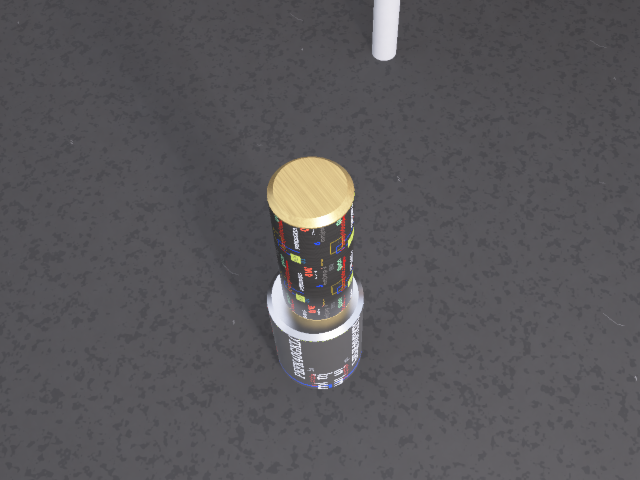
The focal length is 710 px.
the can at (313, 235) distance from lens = 42.1 centimetres
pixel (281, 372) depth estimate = 62.2 centimetres
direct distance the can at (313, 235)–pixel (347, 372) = 21.3 centimetres
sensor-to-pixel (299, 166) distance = 43.3 centimetres
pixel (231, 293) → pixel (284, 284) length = 17.6 centimetres
